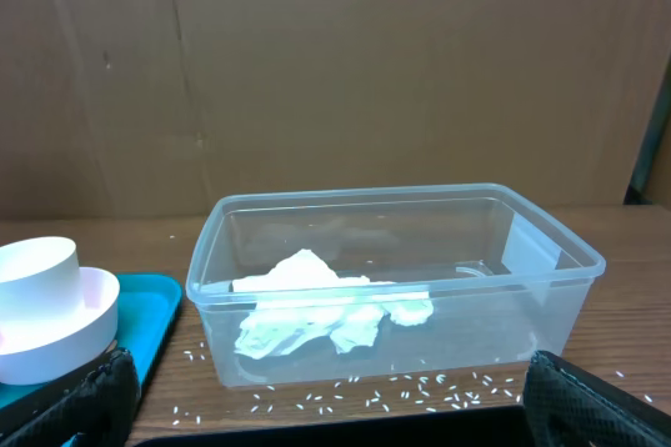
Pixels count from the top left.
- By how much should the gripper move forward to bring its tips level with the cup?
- 186mm
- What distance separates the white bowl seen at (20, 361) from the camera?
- 295mm
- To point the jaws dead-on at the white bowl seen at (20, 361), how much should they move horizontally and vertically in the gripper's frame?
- 227mm left / 144mm down
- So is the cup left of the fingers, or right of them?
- left
